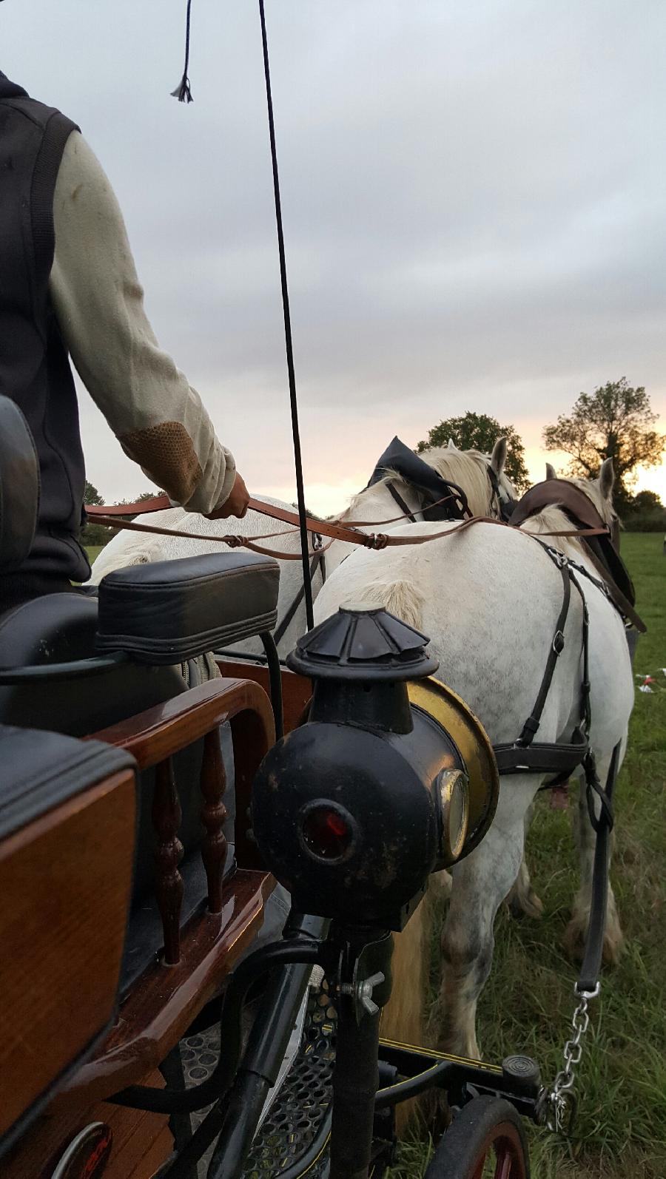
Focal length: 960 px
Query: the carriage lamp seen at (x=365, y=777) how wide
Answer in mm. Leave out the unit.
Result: 221
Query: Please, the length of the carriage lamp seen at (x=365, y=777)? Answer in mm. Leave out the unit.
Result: 318
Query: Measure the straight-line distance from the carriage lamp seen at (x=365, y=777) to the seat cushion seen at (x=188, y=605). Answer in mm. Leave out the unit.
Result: 271
